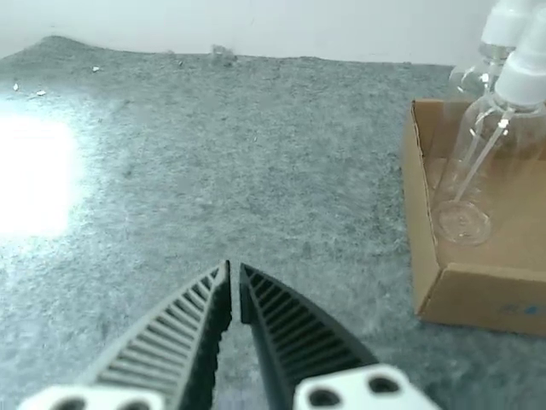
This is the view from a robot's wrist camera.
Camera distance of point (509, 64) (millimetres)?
175 mm
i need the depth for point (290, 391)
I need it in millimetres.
78 mm
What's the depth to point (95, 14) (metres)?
0.466 m
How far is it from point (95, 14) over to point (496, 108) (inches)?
18.3 in
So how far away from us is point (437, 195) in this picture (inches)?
10.8 in
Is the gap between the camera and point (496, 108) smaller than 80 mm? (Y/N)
N
